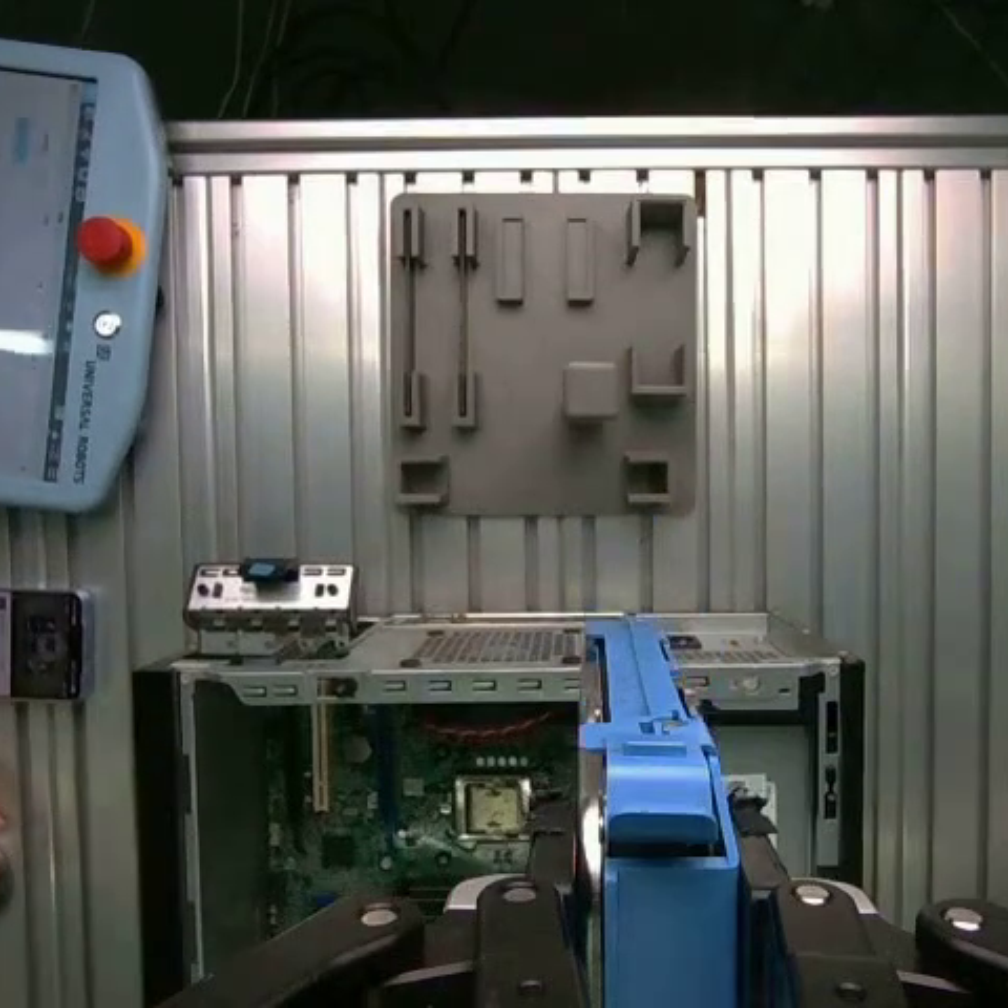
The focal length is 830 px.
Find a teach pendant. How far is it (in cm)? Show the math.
Pixel: (22, 276)
Edge pixels: (41, 45), (41, 507)
Size in the image = 507 - 45 = 462 px
Real size ≈ 29.5 cm
Depth = focal length · real size / size in the image = 830 · 29.5 / 462 = 53.0 cm
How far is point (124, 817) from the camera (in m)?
0.58
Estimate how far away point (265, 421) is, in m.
0.57
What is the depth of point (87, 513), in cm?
56.9
